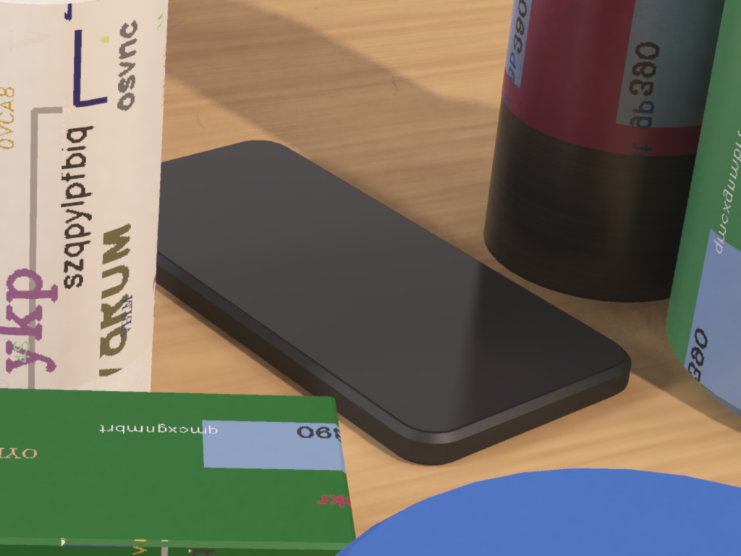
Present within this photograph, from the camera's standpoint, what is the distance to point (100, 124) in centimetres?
37.8

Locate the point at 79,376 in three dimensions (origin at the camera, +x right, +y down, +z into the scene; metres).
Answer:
(-0.059, 0.020, 0.402)

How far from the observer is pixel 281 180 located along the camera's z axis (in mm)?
513

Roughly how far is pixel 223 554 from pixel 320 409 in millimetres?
45

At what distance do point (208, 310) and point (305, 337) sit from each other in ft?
0.094

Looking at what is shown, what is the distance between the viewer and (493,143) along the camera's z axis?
0.567m

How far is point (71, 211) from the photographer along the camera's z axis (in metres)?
0.383

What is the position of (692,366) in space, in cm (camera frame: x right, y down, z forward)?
(7.3, 2.0, 44.7)

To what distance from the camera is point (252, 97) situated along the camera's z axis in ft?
1.904

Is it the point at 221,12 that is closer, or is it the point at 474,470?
the point at 474,470

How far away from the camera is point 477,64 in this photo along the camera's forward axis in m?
0.619

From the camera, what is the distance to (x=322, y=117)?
572 millimetres

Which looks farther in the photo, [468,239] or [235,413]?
[468,239]

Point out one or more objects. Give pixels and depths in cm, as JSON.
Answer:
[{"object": "phone", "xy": [371, 305], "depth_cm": 45.8}]

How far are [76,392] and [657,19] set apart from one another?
0.176 m

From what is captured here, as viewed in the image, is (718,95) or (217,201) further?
(217,201)

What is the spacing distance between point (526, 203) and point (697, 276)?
0.198 ft

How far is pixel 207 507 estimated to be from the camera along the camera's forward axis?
1.059ft
